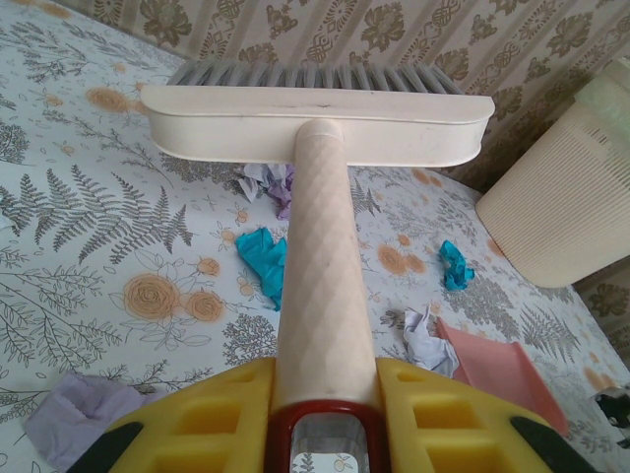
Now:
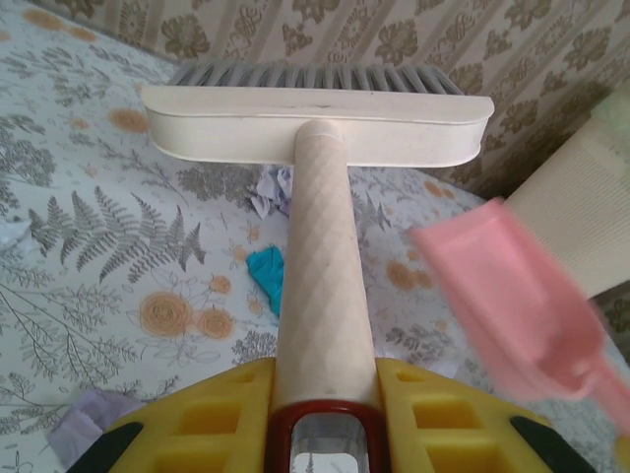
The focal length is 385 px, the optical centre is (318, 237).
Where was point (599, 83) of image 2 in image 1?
[581, 70]
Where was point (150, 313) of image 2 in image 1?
[134, 295]
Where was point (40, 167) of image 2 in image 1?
[11, 143]
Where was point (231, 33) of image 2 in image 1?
[214, 13]
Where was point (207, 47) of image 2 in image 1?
[188, 29]
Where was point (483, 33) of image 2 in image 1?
[469, 18]
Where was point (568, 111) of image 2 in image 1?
[551, 98]
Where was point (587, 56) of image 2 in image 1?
[569, 42]
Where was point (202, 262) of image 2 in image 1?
[189, 244]
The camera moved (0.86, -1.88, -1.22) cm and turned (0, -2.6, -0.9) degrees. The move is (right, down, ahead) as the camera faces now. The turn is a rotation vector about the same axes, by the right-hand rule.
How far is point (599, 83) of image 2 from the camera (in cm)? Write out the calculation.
In image 1: (581, 70)
Lens distortion: small
Without the rotation = (581, 70) rotated by (0, 2.6, 0.9) degrees = (610, 69)
Shift in y = 69 - 83 = -14 px
Pixels from centre = 69 - 237 = -168 px
Depth = (focal length * move down - pixels from centre * move ahead) / shift = (385 * (-1.88) - (-168) * (-1.22)) / (-14) = (-723.8 - 204.96) / (-14) = -928.76 / (-14) = 66.3 cm
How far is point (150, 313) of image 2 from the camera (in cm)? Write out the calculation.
In image 1: (134, 295)
Lens distortion: small
Without the rotation = (134, 295) rotated by (0, 2.6, 0.9) degrees = (154, 291)
Shift in y = 291 - 313 = -22 px
Pixels from centre = 291 - 237 = 54 px
Depth = (focal length * move down - pixels from centre * move ahead) / shift = (385 * (-1.88) - 54 * (-1.22)) / (-22) = (-723.8 - (-65.88)) / (-22) = -657.92 / (-22) = 29.9 cm
